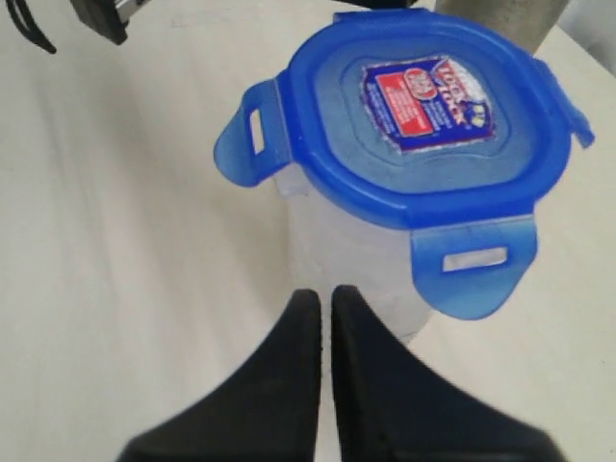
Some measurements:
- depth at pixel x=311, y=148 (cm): 13.1
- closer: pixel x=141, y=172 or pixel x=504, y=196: pixel x=504, y=196
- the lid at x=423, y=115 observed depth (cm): 14.0
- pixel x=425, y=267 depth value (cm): 12.6
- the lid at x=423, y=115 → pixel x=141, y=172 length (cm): 24.7
